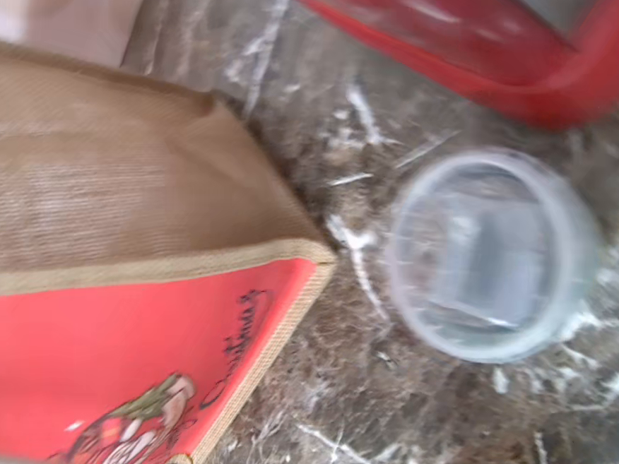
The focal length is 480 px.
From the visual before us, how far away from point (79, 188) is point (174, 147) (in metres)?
0.070

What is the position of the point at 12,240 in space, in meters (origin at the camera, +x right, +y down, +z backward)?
(-0.119, 0.004, -0.188)

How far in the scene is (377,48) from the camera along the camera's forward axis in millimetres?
272

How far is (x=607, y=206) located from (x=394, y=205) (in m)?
0.102

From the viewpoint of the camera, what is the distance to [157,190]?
0.246m

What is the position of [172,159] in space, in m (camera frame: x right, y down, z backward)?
(-0.077, -0.037, -0.269)

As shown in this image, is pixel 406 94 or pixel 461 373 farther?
pixel 406 94

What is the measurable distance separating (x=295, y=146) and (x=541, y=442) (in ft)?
0.706

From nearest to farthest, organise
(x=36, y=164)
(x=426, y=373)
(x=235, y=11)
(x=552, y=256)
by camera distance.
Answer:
(x=552, y=256) → (x=36, y=164) → (x=426, y=373) → (x=235, y=11)

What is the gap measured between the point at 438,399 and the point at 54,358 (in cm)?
18.8

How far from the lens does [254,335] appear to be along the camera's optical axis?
12.22 inches

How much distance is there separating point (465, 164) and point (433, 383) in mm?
126

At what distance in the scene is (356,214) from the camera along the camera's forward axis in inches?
11.25

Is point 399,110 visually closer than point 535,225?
No

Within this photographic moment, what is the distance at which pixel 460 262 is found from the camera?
17.2cm

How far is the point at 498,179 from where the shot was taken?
0.161 metres

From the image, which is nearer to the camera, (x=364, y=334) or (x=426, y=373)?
(x=426, y=373)

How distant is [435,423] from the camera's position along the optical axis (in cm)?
24.6

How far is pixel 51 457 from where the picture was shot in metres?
0.225

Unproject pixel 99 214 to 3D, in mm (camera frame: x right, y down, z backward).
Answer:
(-97, -7, -217)

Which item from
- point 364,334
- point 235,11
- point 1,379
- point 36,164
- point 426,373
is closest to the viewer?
point 1,379

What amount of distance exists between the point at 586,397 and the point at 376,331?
0.110 metres

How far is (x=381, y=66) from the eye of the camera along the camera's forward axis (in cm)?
27.4
